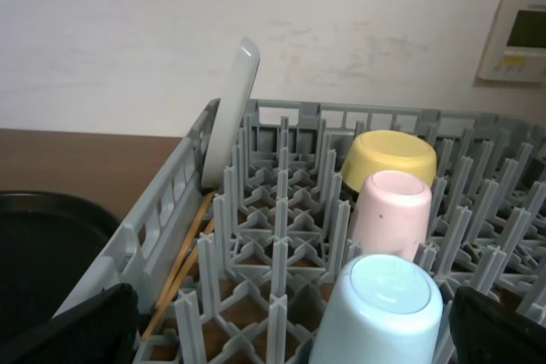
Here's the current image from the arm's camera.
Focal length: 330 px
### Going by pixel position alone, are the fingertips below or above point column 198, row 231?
Below

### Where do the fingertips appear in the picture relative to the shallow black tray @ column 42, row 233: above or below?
Below

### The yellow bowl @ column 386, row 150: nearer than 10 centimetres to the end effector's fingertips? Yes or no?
No

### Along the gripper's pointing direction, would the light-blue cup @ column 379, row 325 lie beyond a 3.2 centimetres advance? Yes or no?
Yes

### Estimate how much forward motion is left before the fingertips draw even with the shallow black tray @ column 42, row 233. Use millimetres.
228 millimetres

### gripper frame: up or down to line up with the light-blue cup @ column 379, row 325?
Down

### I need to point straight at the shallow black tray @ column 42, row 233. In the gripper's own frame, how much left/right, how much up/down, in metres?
Left: 0.276 metres, then down: 0.130 metres

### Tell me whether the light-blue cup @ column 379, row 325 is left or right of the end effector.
Right

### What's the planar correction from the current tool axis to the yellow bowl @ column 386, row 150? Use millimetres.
Right: 106 millimetres, then down: 53 millimetres

